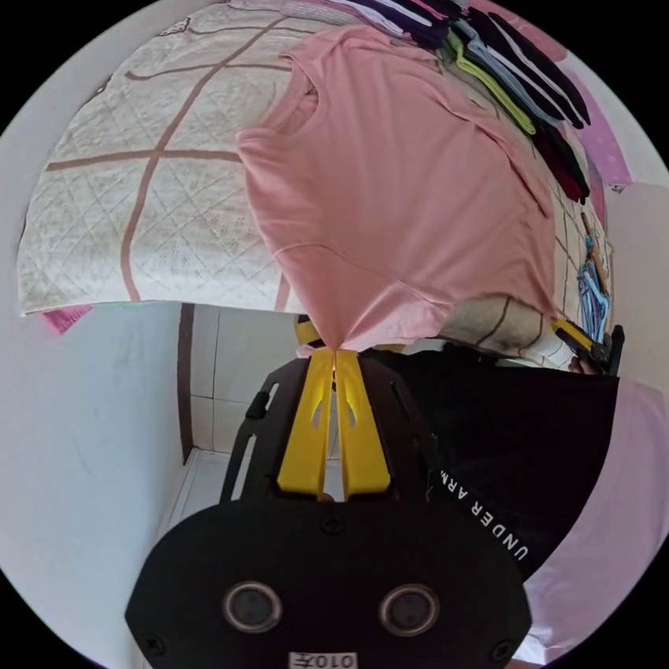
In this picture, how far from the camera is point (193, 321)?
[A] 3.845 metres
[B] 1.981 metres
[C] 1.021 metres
[C] 1.021 metres
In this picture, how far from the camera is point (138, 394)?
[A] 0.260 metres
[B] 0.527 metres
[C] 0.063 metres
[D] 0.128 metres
[B] 0.527 metres
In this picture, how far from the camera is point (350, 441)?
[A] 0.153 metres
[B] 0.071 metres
[B] 0.071 metres
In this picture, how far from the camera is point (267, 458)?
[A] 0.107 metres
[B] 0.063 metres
[B] 0.063 metres
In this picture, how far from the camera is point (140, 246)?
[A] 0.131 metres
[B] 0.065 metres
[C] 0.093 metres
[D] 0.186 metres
[D] 0.186 metres
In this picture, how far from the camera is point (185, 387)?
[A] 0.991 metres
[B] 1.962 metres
[A] 0.991 metres
